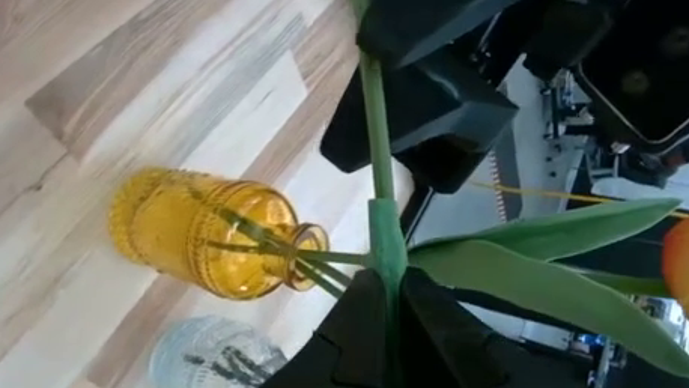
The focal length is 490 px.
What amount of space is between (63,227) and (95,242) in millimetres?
21

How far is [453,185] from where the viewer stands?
219 mm

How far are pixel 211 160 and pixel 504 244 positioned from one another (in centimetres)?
23.9

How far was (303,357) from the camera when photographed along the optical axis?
0.065 m

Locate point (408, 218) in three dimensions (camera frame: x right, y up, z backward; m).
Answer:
(0.079, -0.031, -0.604)

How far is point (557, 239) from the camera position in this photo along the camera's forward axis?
0.153 meters

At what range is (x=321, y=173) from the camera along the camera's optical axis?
456 millimetres

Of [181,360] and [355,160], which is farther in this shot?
[181,360]

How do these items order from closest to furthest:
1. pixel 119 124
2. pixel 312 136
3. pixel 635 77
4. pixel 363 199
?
1. pixel 635 77
2. pixel 119 124
3. pixel 312 136
4. pixel 363 199

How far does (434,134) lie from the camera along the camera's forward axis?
0.161m

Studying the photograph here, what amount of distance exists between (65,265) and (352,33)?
1.047 feet

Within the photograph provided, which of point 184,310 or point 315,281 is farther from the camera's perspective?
point 184,310

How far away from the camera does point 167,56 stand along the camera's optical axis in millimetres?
305

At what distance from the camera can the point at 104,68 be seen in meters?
0.272

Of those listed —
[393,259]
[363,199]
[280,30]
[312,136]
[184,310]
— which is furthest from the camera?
[363,199]

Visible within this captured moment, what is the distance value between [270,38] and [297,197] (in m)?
0.136

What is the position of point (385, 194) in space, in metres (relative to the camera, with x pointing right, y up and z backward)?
(0.009, 0.000, -0.109)

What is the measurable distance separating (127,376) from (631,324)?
0.298 m

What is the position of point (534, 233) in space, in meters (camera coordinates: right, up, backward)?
(0.061, -0.013, -0.156)

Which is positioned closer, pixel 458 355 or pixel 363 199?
pixel 458 355

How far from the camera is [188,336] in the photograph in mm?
317

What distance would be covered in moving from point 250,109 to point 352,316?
31.2 cm

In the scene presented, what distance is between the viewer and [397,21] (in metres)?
0.105
